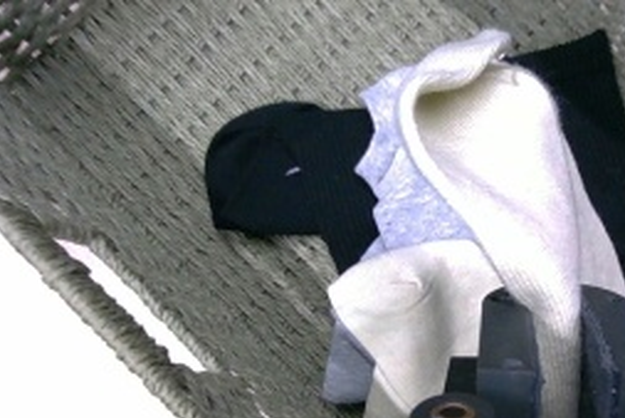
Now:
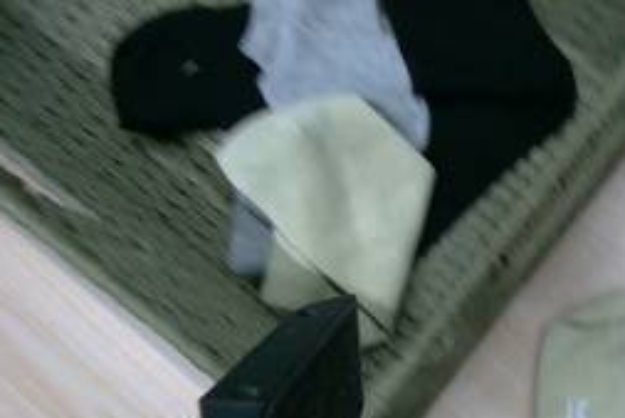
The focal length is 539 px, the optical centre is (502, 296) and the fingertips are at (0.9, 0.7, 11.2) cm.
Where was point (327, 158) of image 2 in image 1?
[441, 309]
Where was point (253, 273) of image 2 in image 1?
[346, 401]
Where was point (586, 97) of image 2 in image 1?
out of view
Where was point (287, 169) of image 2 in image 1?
[402, 318]
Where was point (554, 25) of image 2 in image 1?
out of view
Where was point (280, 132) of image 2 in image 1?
[399, 280]
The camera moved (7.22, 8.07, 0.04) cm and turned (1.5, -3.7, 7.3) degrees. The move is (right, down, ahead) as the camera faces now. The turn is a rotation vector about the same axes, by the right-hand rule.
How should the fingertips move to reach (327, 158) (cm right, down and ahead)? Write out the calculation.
Same point in image 1: (441, 309)
Lens distortion: small
Without the rotation = (441, 309) rotated by (-1.5, 3.7, -7.3) degrees = (479, 328)
Disparity in y = 328 - 158 = 170 px
Pixels from centre = 328 - 296 = 32 px
Depth = (focal length * move down - pixels from centre * move ahead) / disparity = (539 * 8.07 - 32 * 0.04) / 170 = (4349.73 - 1.28) / 170 = 4348.45 / 170 = 25.6 cm
Right of the camera = (x - centre x) * depth / focal length = (327 - 502) * 25.6 / 539 = -8.3 cm
Down from the camera = (y - centre y) * depth / focal length = (158 - 296) * 25.6 / 539 = -6.6 cm
From the fingertips = (right, down, depth) - fingertips = (-8.3, -6.6, 25.6) - (0.9, 0.7, 11.2) = (-9.2, -7.3, 14.4) cm
Would closing now pinch that exact spot? no
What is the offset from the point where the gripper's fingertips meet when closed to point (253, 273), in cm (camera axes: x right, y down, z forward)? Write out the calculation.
Same point in image 1: (346, 401)
Lens distortion: small
Without the rotation = (346, 401) rotated by (-1.5, 3.7, -7.3) degrees = (397, 431)
Disparity in y = 431 - 273 = 158 px
Pixels from centre = 431 - 296 = 135 px
Depth = (focal length * move down - pixels from centre * move ahead) / disparity = (539 * 8.07 - 135 * 0.04) / 158 = (4349.73 - 5.4) / 158 = 4344.33 / 158 = 27.5 cm
Right of the camera = (x - centre x) * depth / focal length = (253 - 502) * 27.5 / 539 = -12.7 cm
Down from the camera = (y - centre y) * depth / focal length = (273 - 296) * 27.5 / 539 = -1.2 cm
From the fingertips = (right, down, depth) - fingertips = (-12.7, -1.2, 27.5) - (0.9, 0.7, 11.2) = (-13.6, -1.9, 16.3) cm
Would closing now pinch that exact spot? no
